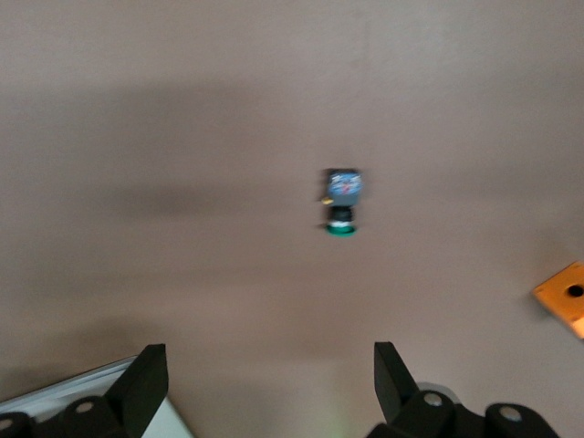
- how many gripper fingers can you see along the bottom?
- there are two gripper fingers in view.
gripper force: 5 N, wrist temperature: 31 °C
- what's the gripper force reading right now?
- 5 N
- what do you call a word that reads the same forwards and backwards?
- it's called a palindrome.
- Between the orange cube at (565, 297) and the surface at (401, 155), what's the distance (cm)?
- 30.4 cm.
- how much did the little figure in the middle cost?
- i can't tell what it cost from a photo.
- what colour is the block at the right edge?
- it's orange
